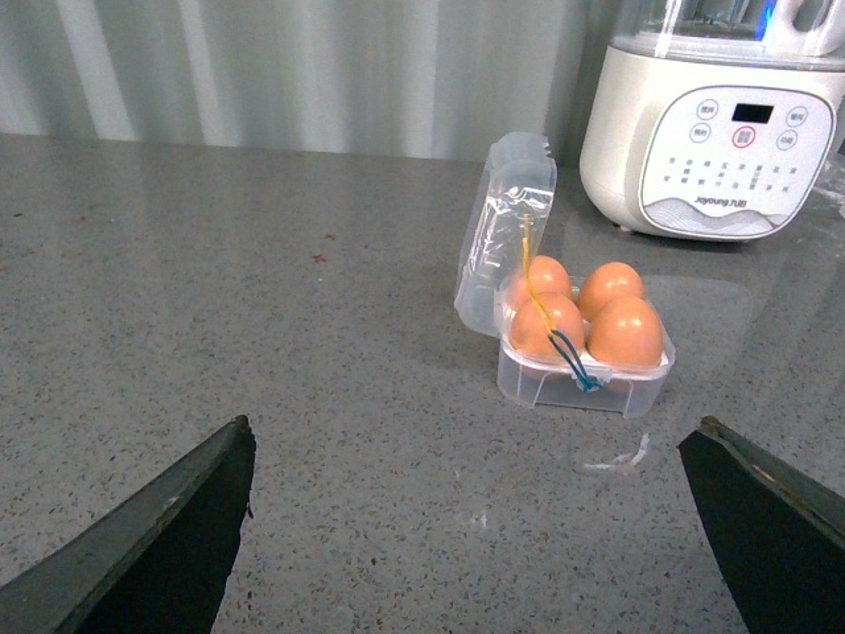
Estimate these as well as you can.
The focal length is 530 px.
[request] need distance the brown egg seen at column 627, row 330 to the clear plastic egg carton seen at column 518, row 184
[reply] Approximately 10.1 cm
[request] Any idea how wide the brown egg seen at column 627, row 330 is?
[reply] Approximately 3.9 cm
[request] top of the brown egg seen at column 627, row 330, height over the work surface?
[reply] Approximately 6.1 cm
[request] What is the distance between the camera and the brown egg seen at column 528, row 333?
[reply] Approximately 29.9 cm
